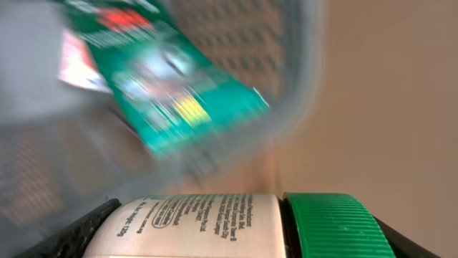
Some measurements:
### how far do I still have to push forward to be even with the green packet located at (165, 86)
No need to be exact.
17 centimetres

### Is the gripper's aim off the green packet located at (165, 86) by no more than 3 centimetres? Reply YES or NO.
NO

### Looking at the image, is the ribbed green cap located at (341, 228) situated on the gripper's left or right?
right

